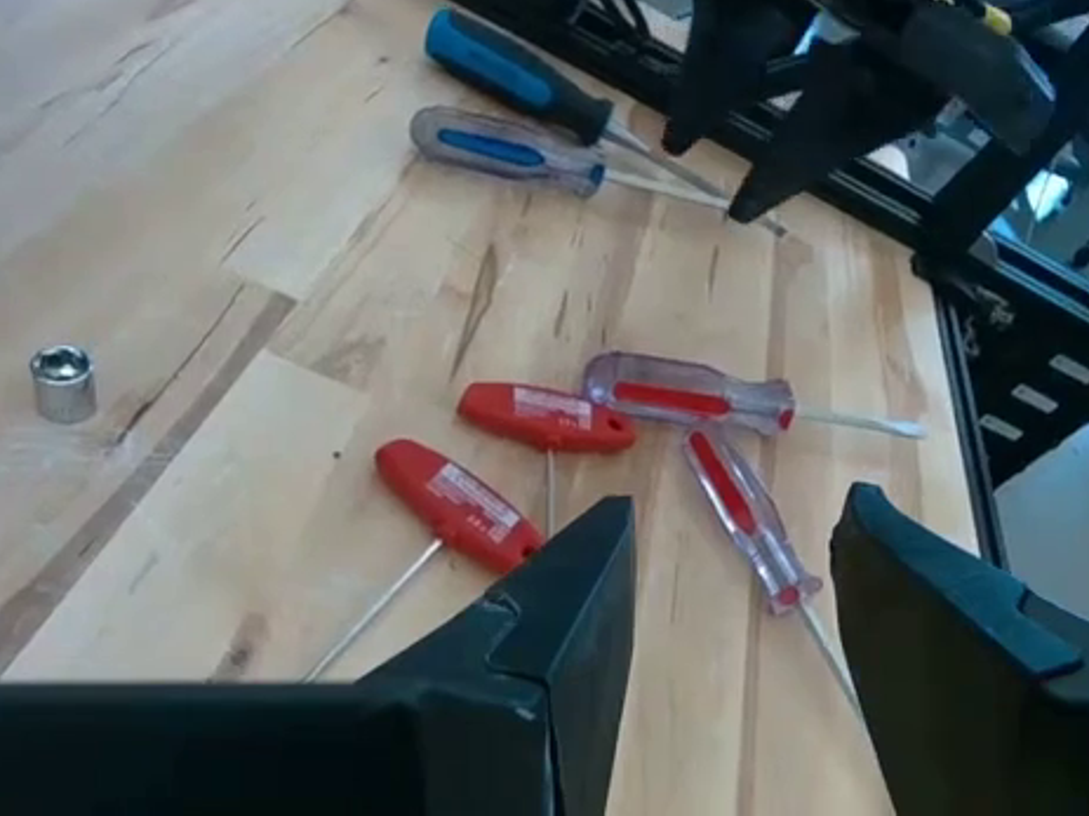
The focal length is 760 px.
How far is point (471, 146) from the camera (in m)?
0.41
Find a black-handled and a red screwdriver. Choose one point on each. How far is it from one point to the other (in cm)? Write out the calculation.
Black-handled: pixel (473, 50), depth ≈ 45.5 cm
Red screwdriver: pixel (469, 513), depth ≈ 27.5 cm
Offset across the image ≈ 25.5 cm
Depth offset = 45.5 − 27.5 = 18.0 cm
Straight-line distance = √(offset across the image² + depth offset²) = √(25.5² + 18.0²) = 31.2 cm
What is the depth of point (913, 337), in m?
0.53
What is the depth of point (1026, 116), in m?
0.23
